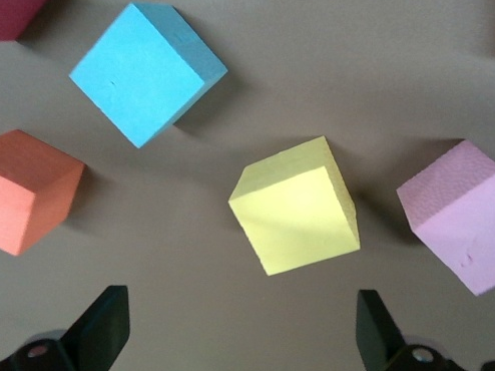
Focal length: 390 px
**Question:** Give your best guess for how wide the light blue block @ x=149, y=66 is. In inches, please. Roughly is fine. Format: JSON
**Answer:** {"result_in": 3}

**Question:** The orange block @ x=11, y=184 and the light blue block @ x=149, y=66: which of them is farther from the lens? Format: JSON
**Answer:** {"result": "orange block"}

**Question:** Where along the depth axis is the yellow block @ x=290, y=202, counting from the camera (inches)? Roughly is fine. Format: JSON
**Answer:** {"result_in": 9}

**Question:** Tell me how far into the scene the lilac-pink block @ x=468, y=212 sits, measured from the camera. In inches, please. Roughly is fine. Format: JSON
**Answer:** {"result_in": 9}

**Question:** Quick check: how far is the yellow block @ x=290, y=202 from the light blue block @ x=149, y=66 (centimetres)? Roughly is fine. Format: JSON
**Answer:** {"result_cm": 11}

